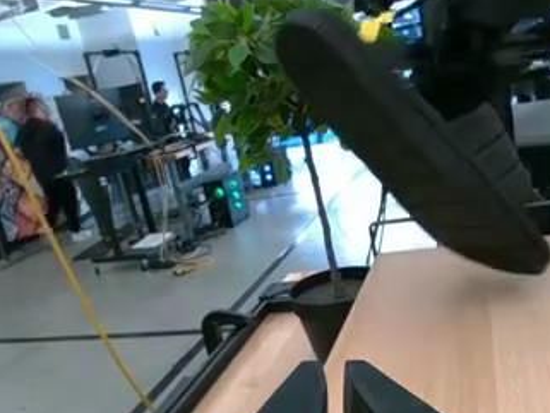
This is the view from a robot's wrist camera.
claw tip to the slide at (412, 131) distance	29.7 cm
